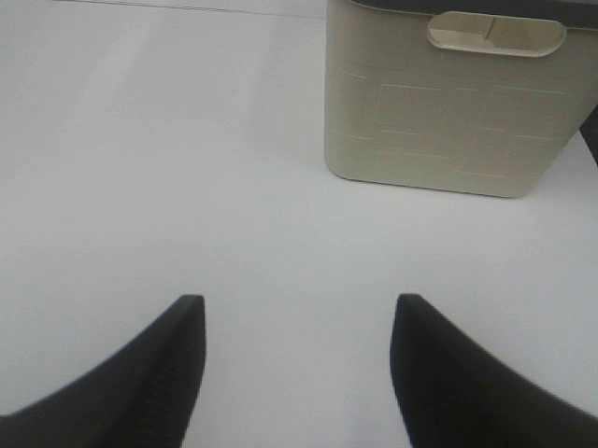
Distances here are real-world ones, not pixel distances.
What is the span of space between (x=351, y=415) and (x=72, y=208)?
11.95 inches

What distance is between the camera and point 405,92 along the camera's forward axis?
0.375 metres

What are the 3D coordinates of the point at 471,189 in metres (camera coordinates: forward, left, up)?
(0.462, -0.169, 0.019)

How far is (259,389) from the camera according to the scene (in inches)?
13.65

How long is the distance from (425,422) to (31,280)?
0.380 m

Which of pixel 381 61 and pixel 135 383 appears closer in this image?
pixel 135 383

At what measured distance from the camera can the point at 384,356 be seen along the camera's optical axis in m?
0.365

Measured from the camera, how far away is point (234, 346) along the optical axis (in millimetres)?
366

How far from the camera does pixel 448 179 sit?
0.455 m

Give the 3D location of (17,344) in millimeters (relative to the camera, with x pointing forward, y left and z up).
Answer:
(354, 211, -103)

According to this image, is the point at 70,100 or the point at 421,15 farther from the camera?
the point at 70,100

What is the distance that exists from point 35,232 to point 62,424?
0.403 m

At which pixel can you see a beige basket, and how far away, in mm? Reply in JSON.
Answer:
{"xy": [438, 104], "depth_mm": 378}

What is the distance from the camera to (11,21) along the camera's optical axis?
617 mm

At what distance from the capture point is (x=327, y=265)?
16.37 inches

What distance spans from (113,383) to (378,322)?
32.9 centimetres

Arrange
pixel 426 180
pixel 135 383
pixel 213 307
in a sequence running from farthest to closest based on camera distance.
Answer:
1. pixel 426 180
2. pixel 213 307
3. pixel 135 383

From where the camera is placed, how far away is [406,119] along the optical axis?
0.399m
